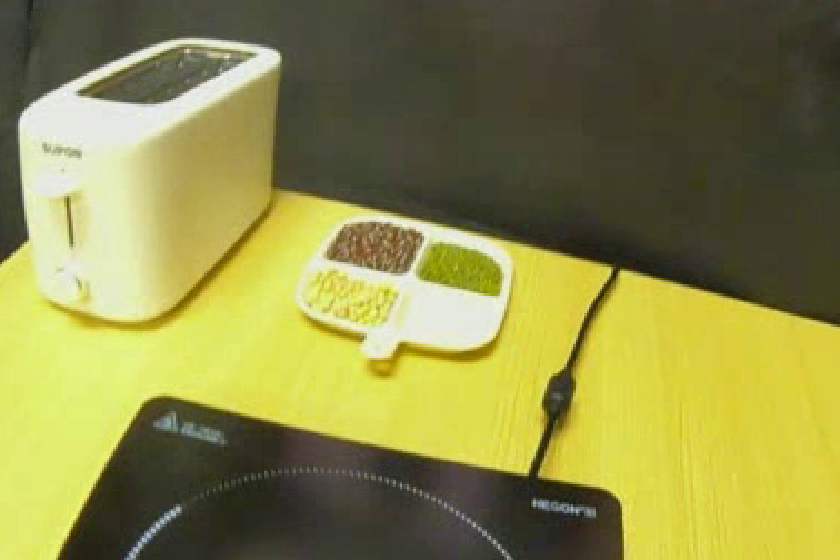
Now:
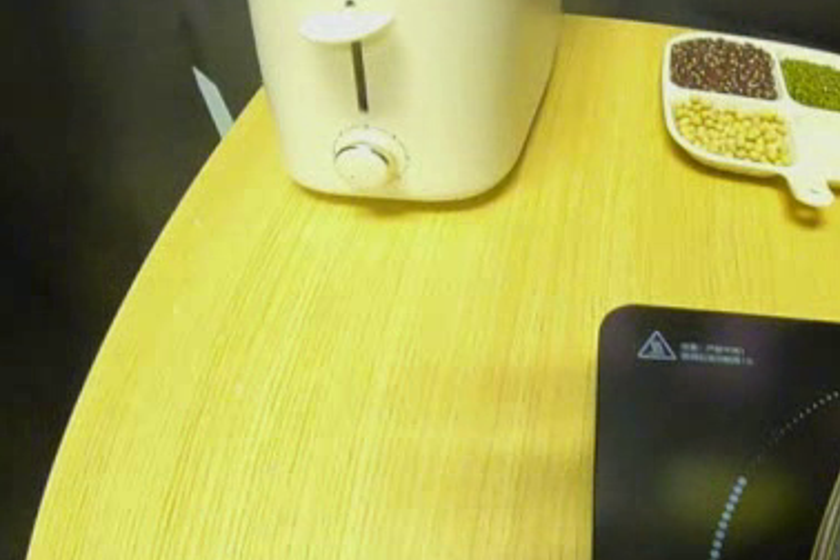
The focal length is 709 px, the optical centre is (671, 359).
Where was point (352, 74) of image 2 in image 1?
[65, 220]
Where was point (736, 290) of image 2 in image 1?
[297, 411]
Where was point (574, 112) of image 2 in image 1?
[249, 267]
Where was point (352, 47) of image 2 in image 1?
[64, 202]
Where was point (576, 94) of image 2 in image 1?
[257, 254]
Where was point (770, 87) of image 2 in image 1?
[404, 265]
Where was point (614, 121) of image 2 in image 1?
[273, 278]
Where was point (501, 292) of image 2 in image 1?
[127, 388]
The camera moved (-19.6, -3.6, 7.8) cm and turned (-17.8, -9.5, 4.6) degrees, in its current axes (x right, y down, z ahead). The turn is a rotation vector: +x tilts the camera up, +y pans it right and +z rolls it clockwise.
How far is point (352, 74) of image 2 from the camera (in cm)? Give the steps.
Same point in image 1: (65, 220)
Lens distortion: too large to triangulate
Depth ≈ 25.0 cm
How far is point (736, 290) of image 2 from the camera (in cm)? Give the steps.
Same point in image 1: (297, 411)
Lens distortion: too large to triangulate
Depth ≈ 33.3 cm
